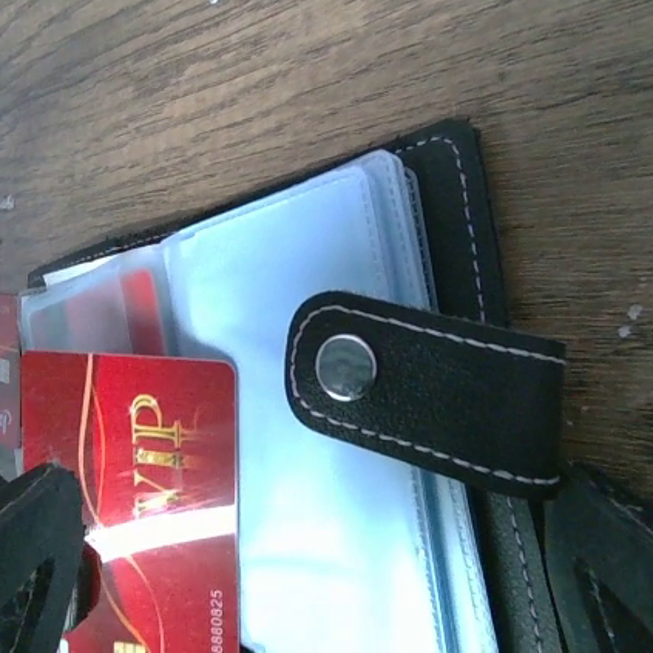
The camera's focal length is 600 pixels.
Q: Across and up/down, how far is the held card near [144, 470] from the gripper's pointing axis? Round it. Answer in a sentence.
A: The sideways and vertical offset from the gripper's axis to the held card near [144, 470] is 4 cm to the left and 3 cm down.
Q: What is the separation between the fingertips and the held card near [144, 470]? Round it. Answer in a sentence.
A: The held card near [144, 470] lies roughly 6 cm from the fingertips.
